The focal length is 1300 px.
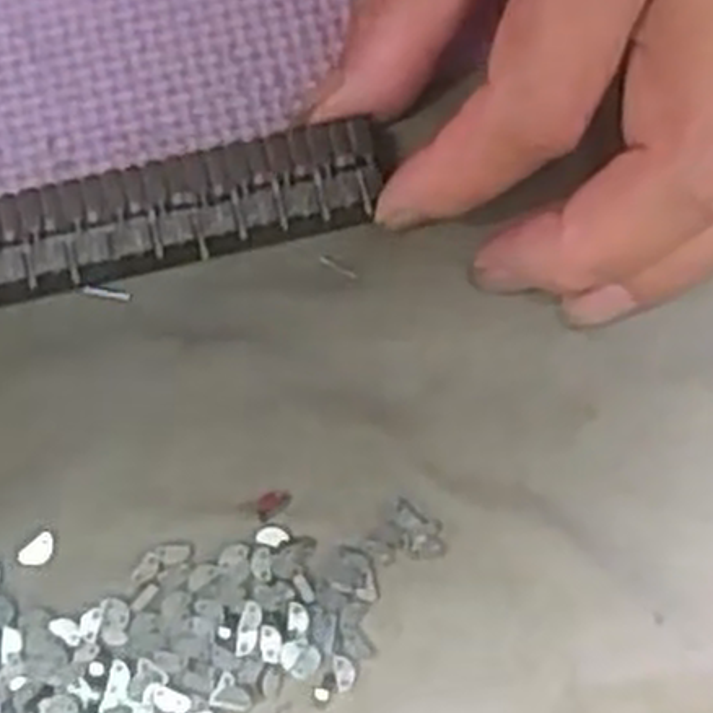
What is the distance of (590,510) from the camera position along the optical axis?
0.23 metres

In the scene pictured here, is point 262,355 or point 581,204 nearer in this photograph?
point 581,204

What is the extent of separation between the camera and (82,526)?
0.24 m

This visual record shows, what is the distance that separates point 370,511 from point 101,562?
0.05 m

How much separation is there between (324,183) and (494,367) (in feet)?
0.15

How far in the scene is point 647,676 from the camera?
0.22m

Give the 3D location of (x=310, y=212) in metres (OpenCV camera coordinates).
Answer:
(-0.008, -0.027, 0.248)

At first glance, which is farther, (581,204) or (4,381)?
(4,381)

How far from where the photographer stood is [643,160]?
21.2cm

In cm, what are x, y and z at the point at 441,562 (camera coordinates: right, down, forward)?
(1.5, 3.8, 23.4)

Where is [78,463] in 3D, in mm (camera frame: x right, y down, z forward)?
(-51, 20, 246)

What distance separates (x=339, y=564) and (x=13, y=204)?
91 mm

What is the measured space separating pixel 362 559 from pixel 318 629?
0.049ft

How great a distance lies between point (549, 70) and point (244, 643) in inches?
4.41

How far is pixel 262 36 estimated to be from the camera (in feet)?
0.90

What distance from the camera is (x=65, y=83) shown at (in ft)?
0.90

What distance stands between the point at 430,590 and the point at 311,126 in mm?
91

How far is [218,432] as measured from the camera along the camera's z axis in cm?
24.6

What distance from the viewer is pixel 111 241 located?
0.25 meters

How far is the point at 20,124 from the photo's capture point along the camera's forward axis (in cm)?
27.3
